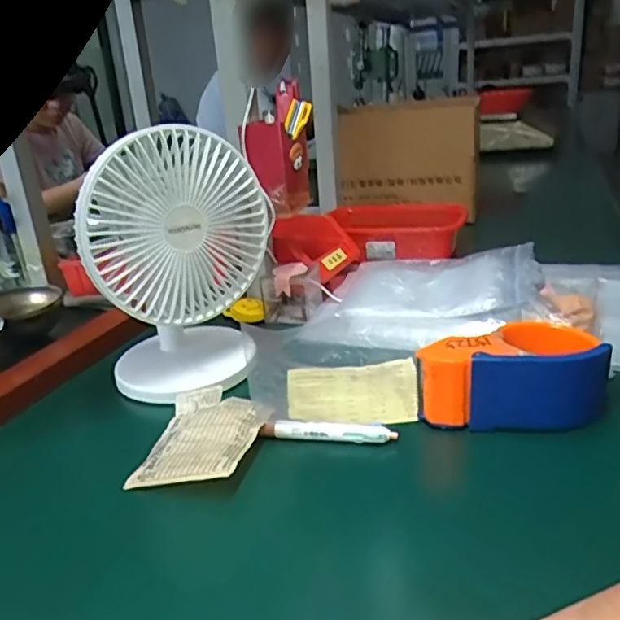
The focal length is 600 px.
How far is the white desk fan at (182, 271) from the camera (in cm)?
54.0
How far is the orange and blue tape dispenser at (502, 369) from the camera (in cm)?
46.9
